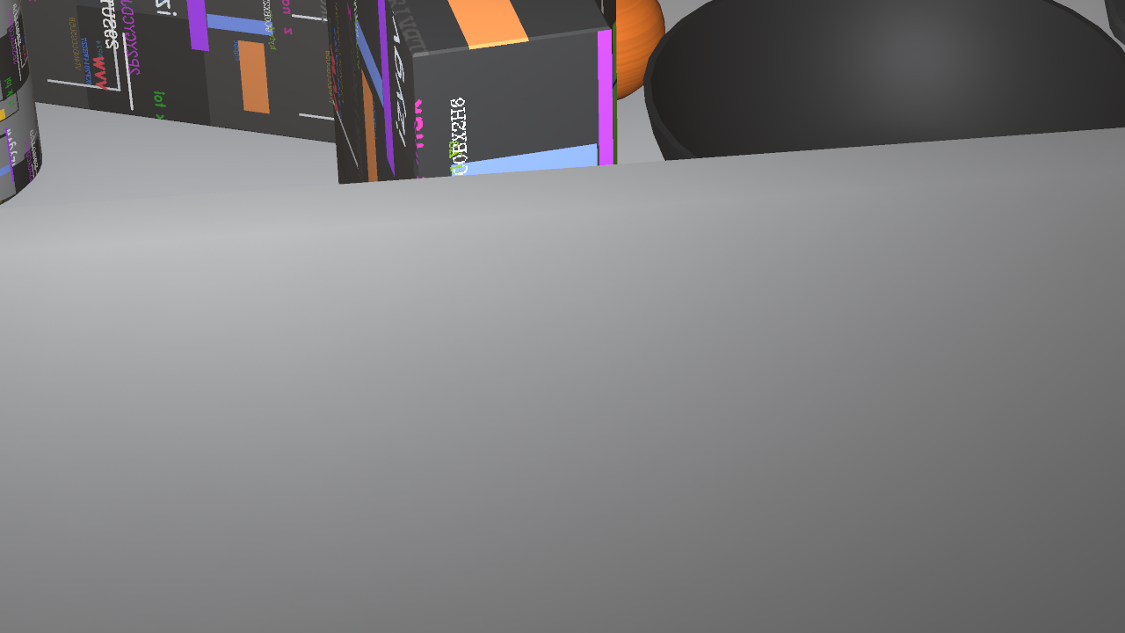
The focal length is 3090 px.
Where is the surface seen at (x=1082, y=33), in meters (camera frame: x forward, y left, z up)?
(1.214, -0.204, 0.111)

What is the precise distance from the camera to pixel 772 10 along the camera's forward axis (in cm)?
124.8

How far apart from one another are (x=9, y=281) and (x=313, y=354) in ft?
0.26

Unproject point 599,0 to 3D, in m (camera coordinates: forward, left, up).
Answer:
(1.112, -0.013, 0.114)

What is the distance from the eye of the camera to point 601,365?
80.8cm

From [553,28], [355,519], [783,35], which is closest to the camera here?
[355,519]

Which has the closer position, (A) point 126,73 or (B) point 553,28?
(B) point 553,28

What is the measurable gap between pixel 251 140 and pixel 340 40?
0.23 meters

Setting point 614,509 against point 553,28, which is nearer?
point 614,509

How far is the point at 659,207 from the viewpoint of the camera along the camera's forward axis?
30.77 inches

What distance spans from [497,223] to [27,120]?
0.50 m

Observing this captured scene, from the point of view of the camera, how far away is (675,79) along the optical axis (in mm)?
1214

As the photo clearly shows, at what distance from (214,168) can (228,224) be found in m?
0.50

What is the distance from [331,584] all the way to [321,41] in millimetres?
457

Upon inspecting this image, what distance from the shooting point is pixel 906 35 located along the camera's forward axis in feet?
4.13

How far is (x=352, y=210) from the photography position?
781mm

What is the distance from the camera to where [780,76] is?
1253mm

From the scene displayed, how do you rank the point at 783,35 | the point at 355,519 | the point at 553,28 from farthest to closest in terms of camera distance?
the point at 783,35, the point at 553,28, the point at 355,519

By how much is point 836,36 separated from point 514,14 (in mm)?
347

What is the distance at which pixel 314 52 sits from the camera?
4.133 feet

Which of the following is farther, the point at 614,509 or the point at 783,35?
the point at 783,35

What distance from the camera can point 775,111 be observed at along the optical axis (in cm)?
125.1

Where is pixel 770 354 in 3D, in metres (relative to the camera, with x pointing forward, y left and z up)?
(0.811, -0.055, -0.010)
